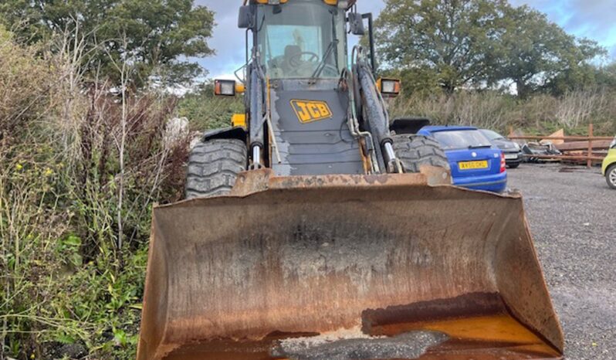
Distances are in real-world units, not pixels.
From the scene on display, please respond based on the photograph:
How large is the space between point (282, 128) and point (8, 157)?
224cm

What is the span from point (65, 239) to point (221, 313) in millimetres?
1664

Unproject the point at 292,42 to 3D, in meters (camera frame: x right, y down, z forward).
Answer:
(-0.16, -1.36, 5.04)

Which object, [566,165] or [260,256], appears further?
[566,165]

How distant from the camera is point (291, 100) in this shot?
4.72 meters

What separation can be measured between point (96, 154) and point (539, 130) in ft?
92.0

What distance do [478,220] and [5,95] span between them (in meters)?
3.76

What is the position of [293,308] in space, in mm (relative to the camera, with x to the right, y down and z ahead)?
(-90, 808, 3203)

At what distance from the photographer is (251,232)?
3166 millimetres

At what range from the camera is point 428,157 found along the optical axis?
14.6 feet

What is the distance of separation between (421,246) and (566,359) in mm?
1174

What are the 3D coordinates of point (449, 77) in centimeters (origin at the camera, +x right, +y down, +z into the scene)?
(962, -694, 3459)

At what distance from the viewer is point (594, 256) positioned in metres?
5.80

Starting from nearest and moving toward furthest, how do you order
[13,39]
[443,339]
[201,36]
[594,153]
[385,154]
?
[443,339] → [385,154] → [13,39] → [594,153] → [201,36]

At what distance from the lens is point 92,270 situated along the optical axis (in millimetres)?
3846

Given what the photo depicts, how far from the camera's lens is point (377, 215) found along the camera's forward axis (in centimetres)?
327

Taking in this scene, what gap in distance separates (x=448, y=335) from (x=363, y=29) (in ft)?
10.7

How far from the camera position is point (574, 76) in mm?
35031

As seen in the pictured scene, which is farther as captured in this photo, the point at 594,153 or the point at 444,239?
the point at 594,153

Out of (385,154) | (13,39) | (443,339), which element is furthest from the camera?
(13,39)

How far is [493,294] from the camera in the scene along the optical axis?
328 cm

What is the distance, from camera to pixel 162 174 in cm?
510

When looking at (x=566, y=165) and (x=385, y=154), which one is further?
(x=566, y=165)
